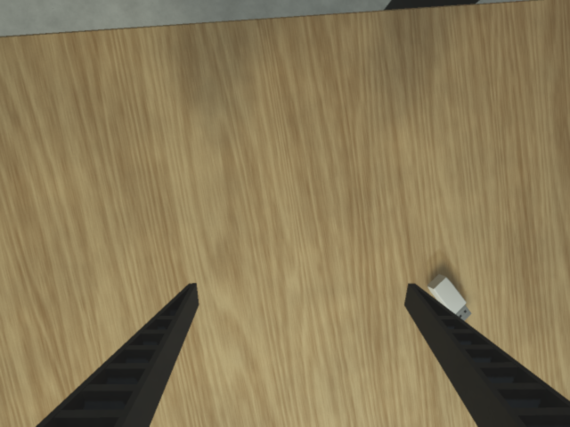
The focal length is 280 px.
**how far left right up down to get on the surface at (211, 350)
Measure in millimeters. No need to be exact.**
left 58 millimetres, down 77 millimetres

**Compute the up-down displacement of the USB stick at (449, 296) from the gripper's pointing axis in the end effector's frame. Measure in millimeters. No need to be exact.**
down 54 millimetres

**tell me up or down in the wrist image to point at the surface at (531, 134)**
up

